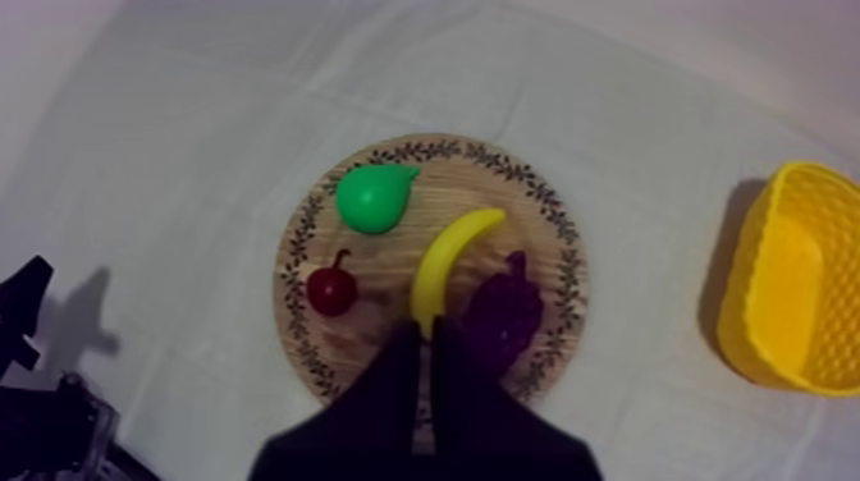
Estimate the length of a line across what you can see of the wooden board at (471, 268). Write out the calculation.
Real span ≈ 30.5 cm
Edges: (275, 268), (585, 268)
Span in the image = 585 − 275 = 310 px
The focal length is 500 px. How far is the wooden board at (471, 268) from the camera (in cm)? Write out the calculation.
Depth = focal length × real span ÷ span in the image = 500 × 30.5 ÷ 310 = 49.2 cm
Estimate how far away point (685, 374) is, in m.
0.44
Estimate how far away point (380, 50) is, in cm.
56.0
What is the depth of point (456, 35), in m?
0.56
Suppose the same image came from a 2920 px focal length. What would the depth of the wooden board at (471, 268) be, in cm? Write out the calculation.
Depth = focal length × real span ÷ span in the image = 2920 × 30.5 ÷ 310 = 287.3 cm
